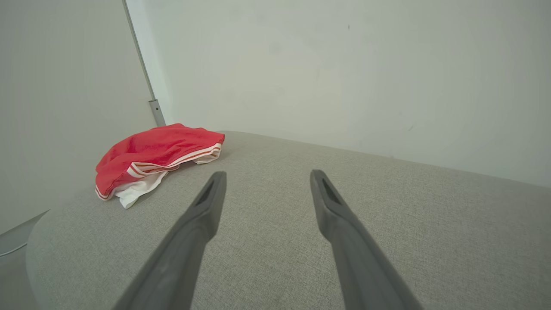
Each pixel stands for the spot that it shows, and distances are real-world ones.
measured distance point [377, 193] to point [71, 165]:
1140 mm
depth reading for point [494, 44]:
377 mm
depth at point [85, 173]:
891 mm
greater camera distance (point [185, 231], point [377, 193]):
Point [377, 193]
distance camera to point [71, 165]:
843 mm
